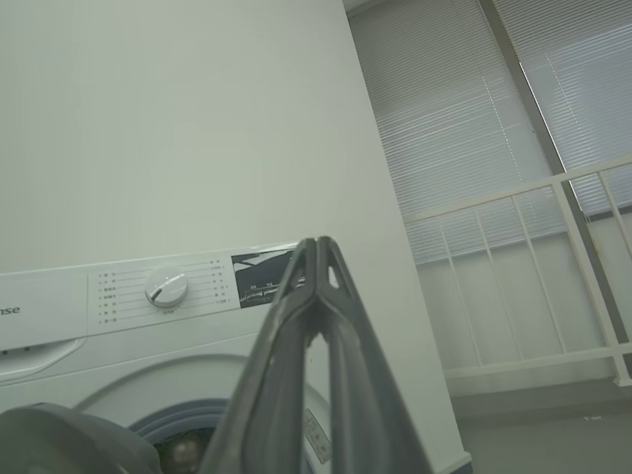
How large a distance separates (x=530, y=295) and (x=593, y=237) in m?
0.373

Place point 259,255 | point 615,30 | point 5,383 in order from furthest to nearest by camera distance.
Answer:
1. point 615,30
2. point 259,255
3. point 5,383

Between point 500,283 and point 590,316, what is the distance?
399 mm

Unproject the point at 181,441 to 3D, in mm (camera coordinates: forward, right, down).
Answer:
(430, -179, 272)

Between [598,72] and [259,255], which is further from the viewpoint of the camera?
[598,72]

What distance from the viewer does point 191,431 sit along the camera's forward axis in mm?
434

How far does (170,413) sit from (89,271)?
220mm

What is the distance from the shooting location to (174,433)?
1.400ft

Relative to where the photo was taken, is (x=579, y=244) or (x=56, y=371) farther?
(x=579, y=244)

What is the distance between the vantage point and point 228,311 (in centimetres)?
48.0

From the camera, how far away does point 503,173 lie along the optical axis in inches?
57.77

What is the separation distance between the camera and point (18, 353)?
0.377 metres

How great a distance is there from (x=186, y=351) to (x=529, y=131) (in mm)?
1640

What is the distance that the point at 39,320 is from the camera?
1.300 feet

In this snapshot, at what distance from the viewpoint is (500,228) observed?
1495mm

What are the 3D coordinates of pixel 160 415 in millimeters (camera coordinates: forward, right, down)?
(426, -205, 235)

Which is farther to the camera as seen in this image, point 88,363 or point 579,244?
point 579,244

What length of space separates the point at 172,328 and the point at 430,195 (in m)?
1.402

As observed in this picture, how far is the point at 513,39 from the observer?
1.433 metres

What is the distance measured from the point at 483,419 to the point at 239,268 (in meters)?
1.476

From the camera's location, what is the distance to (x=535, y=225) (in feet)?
4.719

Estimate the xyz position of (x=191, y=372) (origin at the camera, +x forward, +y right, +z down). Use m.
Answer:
(0.447, -0.171, 0.187)

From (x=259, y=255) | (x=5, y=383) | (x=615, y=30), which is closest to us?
(x=5, y=383)
